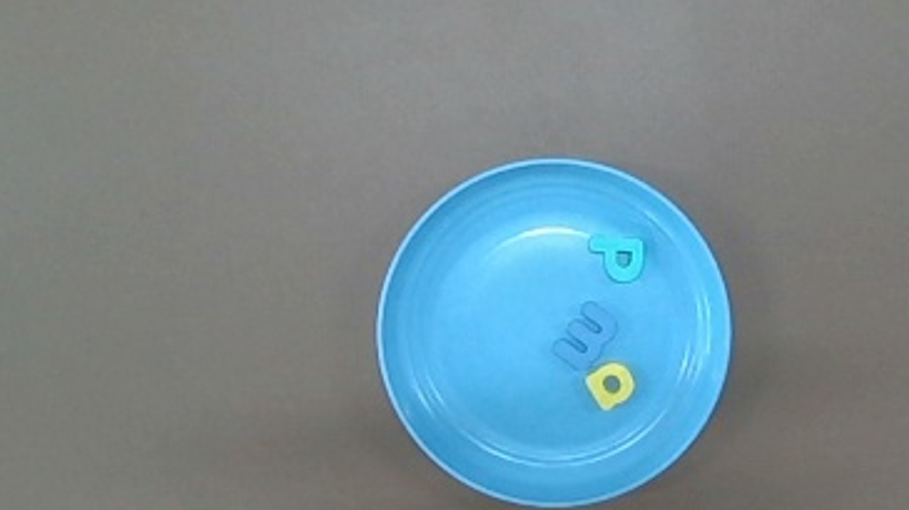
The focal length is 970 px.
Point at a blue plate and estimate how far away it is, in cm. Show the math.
Position in the image: (556, 304)
Endpoints: (379, 333), (730, 333)
Size in pixels = 730 - 379 = 351 px
Real size ≈ 19.6 cm
Depth = focal length · real size / size in pixels = 970 · 19.6 / 351 = 54.2 cm
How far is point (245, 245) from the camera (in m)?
0.56
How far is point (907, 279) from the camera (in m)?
0.56
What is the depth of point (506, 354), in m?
0.56
